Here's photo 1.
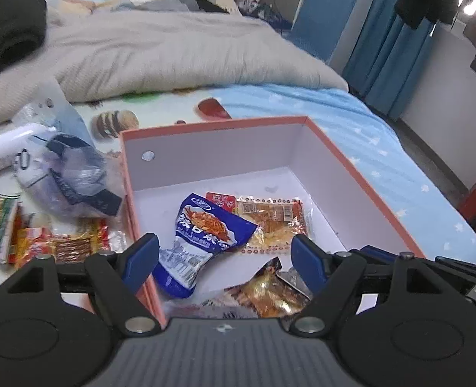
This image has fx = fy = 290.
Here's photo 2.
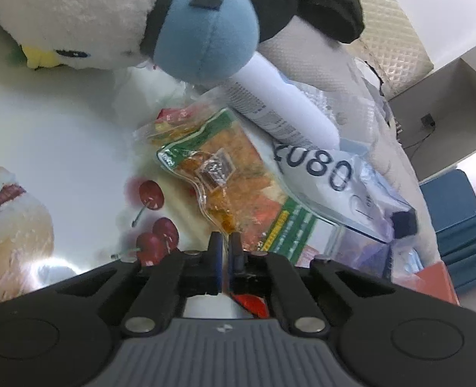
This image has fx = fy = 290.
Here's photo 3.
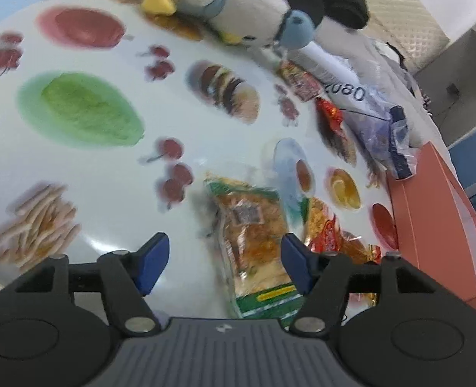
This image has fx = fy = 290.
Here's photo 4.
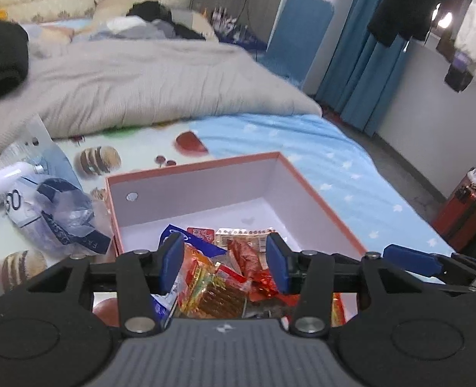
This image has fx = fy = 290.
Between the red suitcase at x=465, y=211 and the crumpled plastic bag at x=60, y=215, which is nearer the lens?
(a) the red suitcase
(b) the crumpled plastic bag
(b)

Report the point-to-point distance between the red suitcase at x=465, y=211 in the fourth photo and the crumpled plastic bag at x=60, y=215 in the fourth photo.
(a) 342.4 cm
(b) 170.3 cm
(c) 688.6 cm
(b)

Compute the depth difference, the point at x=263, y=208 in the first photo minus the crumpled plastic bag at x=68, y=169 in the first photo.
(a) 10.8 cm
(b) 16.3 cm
(a)

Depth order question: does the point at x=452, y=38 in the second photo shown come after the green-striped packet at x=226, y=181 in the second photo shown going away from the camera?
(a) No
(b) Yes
(b)

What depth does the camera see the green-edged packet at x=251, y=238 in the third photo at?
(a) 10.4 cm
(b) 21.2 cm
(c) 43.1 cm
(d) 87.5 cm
(b)

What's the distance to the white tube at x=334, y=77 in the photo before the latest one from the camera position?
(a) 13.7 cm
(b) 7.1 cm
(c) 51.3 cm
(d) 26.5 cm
(c)

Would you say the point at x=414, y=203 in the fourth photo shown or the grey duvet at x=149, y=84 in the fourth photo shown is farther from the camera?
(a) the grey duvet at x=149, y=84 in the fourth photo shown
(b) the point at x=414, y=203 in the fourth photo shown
(b)

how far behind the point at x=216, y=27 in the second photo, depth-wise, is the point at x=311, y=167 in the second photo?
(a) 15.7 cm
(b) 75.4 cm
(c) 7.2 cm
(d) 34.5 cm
(a)

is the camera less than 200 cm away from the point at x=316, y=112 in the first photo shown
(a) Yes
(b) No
(a)

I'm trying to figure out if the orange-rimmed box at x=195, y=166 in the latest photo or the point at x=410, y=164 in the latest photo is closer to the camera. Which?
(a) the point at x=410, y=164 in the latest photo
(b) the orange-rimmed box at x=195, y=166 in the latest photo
(b)

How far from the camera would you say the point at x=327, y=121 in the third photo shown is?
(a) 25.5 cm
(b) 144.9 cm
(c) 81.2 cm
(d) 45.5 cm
(d)

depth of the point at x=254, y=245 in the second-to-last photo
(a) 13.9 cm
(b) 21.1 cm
(b)

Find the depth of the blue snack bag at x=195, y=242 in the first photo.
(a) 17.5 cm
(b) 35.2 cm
(b)

